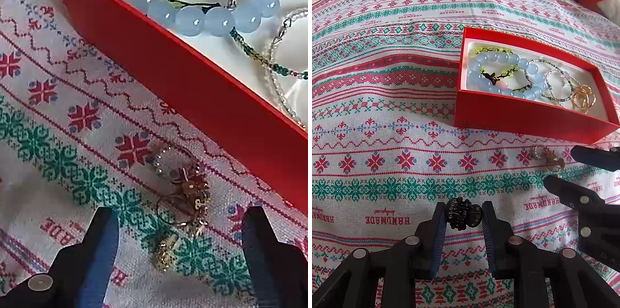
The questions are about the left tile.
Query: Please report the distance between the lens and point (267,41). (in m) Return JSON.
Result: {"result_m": 0.130}
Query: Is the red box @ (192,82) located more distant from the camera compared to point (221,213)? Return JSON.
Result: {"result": false}
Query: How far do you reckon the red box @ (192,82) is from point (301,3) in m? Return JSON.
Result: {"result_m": 0.066}
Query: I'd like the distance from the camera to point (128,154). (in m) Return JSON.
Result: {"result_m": 0.158}
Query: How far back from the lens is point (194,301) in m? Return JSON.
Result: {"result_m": 0.132}
